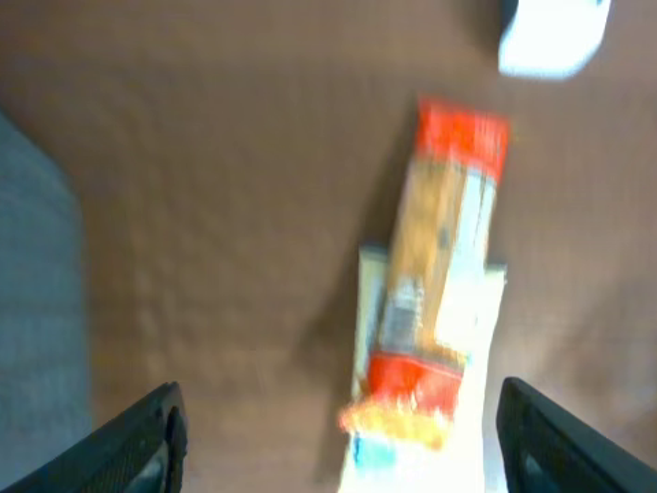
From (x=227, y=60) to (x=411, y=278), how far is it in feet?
0.958

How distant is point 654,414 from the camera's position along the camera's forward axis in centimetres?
43.6

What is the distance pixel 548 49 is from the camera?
1.407ft

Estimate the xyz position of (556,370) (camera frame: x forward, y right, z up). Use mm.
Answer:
(436, 230, -125)

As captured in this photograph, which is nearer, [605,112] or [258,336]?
[258,336]

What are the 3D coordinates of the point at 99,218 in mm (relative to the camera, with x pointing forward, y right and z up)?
(427, -216, 26)

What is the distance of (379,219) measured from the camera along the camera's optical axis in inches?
17.63

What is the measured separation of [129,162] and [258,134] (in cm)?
12.7

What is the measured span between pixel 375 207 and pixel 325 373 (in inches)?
6.67

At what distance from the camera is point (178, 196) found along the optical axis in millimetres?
436

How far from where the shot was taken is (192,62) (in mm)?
460

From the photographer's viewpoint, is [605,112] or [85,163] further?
[605,112]

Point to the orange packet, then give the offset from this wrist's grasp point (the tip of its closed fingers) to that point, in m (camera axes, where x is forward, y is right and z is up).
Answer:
(438, 267), offset (0.293, 0.095, 0.015)

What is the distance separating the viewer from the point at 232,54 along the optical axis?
0.465m

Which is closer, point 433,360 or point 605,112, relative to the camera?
point 433,360

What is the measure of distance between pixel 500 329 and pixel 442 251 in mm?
115

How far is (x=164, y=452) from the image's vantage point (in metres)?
0.088

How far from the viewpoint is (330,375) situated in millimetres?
419
